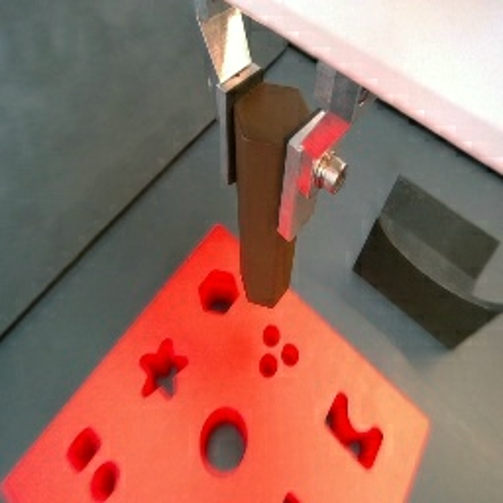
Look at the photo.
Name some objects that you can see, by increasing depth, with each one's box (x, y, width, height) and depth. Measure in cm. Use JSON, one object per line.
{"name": "red board with holes", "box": [4, 228, 424, 275], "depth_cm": 24.0}
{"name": "black curved block", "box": [354, 177, 149, 171], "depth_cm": 36.4}

